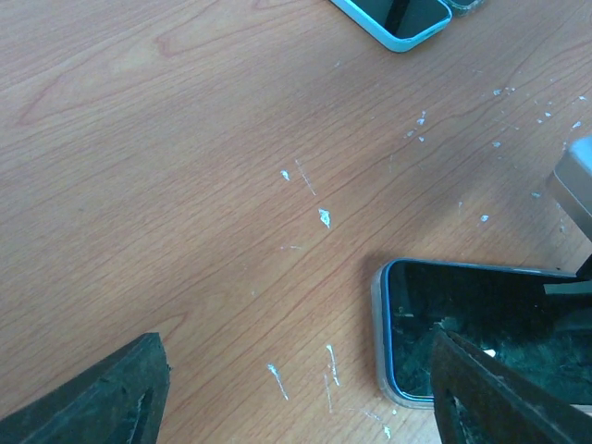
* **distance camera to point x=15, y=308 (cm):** 18.2
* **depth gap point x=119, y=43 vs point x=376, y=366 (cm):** 7.7
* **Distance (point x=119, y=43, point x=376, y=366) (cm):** 28.2
